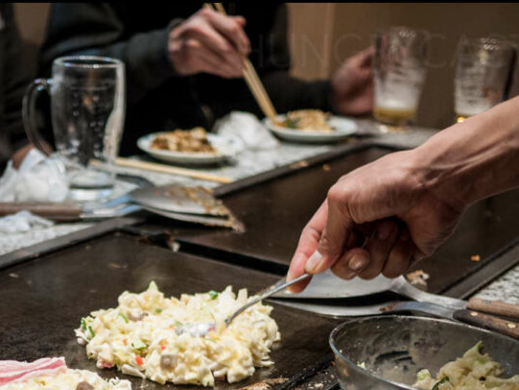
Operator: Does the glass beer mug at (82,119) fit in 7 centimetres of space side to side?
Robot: no
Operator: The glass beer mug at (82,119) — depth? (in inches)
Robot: Roughly 51.3 inches from the viewpoint.
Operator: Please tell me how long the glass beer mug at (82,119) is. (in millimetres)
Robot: It measures roughly 140 millimetres.
